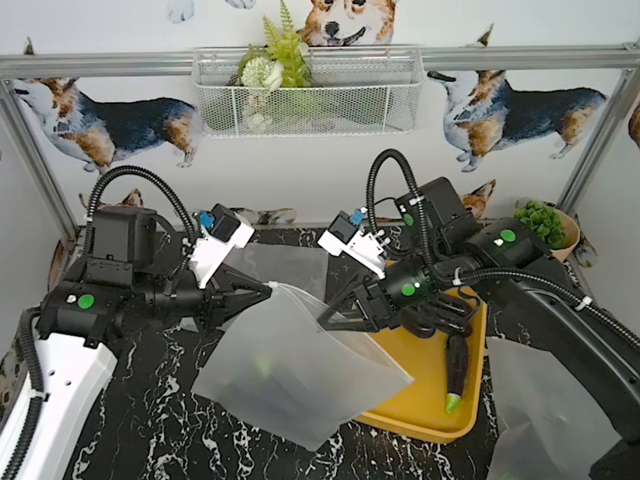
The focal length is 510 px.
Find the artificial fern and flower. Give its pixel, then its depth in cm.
(282, 61), 83.3 cm
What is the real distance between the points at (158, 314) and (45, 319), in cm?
12.9
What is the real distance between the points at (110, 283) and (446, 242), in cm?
36.5
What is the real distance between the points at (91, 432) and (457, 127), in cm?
94.0
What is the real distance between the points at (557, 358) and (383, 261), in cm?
22.9
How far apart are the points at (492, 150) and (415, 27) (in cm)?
34.9
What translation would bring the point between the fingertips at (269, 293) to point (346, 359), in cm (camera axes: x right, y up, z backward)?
9.9, -8.4, 1.2
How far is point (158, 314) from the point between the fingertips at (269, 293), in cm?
14.9
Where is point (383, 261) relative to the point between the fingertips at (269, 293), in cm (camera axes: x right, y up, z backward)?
14.5, 4.1, 1.6
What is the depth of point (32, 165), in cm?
108.6
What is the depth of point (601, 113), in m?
1.062
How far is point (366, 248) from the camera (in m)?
0.634
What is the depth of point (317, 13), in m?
0.901
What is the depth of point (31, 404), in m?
0.438
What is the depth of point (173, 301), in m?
0.582
